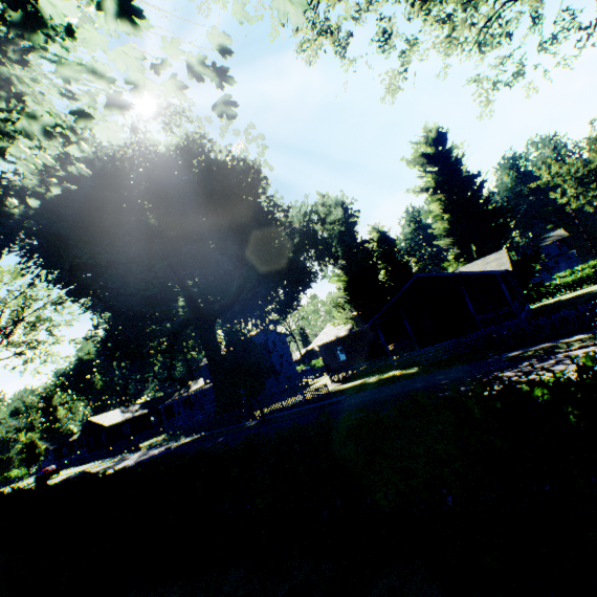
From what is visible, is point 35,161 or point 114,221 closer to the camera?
point 35,161

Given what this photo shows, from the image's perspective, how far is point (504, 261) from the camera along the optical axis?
2873 centimetres

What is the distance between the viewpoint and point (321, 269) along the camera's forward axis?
118ft

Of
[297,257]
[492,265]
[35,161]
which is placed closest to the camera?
[35,161]

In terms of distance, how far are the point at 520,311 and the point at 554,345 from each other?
414 inches

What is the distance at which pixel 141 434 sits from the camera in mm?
55157

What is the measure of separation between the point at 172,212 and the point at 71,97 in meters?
19.8

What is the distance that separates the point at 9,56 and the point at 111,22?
15.8ft

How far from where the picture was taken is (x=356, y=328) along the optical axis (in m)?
34.8

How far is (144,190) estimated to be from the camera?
1073 inches

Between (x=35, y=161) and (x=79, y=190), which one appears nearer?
(x=35, y=161)

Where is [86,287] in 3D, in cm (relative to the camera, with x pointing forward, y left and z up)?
(3244, 2049, 109)

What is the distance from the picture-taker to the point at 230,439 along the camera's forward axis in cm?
2447

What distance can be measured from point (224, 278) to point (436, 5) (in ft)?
102

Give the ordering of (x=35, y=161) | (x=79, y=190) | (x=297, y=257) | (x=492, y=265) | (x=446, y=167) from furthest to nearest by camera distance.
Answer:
(x=446, y=167) → (x=297, y=257) → (x=492, y=265) → (x=79, y=190) → (x=35, y=161)

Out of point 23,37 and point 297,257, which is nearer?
point 23,37

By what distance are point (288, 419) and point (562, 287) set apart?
39661 millimetres

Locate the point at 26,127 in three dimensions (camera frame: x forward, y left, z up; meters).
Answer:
(4.26, 3.49, 2.20)

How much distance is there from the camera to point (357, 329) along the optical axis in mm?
34304

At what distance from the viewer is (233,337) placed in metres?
26.3

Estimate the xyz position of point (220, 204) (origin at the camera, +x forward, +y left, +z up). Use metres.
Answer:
(29.94, 7.04, 8.46)

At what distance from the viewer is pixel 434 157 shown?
133 feet

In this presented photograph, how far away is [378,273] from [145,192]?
24403mm
